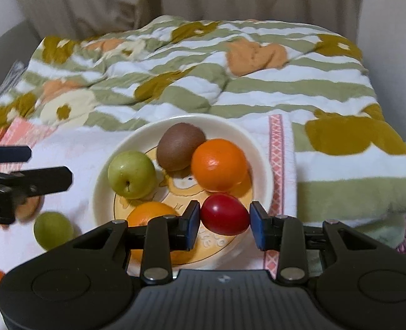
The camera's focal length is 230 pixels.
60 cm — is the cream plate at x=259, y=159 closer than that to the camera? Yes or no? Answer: yes
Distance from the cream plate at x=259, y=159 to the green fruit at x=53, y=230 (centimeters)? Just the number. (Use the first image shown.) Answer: 24.2
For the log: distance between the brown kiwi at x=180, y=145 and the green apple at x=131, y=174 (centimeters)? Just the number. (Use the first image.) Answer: 6.2
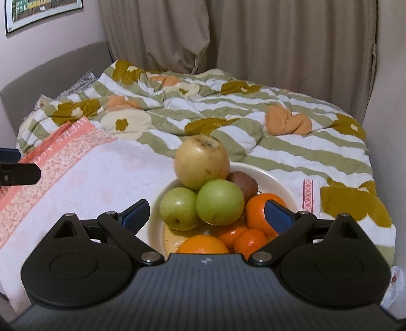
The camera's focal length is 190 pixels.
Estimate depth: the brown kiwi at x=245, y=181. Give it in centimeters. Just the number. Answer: 24.3
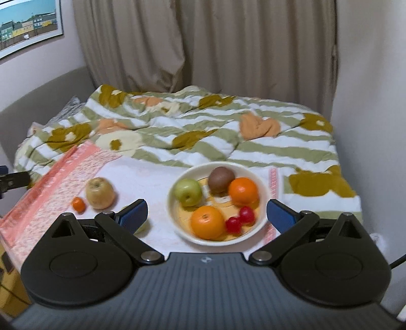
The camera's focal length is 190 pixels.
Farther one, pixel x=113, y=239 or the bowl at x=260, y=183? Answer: bowl at x=260, y=183
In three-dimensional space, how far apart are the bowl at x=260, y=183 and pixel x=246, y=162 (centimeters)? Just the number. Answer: 39.4
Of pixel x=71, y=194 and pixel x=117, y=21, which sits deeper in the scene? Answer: pixel x=117, y=21
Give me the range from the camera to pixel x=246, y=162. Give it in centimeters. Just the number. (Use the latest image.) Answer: 75.3
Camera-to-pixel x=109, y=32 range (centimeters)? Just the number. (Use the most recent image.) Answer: 121.2
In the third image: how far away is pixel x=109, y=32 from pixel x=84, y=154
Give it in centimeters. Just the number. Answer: 131.2
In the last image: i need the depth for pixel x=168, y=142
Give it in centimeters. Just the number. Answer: 87.1
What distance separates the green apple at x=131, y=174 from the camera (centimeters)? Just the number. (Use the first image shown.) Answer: 23.1
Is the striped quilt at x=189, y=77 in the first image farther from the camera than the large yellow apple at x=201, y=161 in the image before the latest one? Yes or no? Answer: yes
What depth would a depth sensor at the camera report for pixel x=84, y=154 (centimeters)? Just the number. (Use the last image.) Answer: 55.3
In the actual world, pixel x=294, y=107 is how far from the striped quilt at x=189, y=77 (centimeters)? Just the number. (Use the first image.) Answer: 31.9
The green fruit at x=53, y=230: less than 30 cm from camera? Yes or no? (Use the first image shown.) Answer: yes
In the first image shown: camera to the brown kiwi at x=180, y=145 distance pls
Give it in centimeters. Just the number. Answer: 25.5
